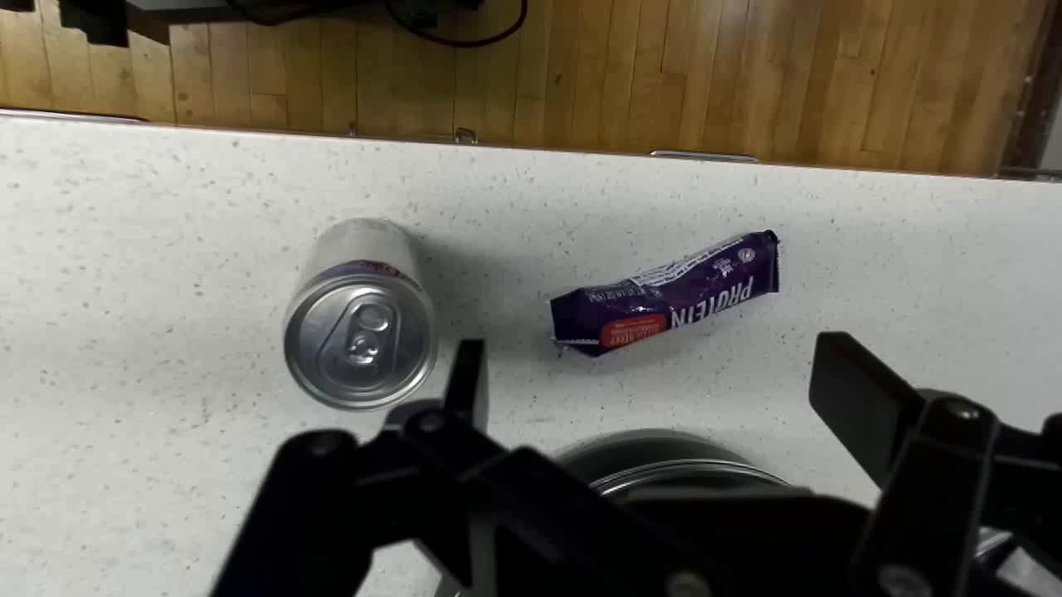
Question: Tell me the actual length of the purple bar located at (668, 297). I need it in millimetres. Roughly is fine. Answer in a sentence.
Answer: Lengthwise, the purple bar located at (668, 297) comes in at around 140 mm.

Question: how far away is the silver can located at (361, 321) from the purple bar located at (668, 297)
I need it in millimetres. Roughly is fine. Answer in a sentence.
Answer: The distance from the purple bar located at (668, 297) to the silver can located at (361, 321) is 185 mm.

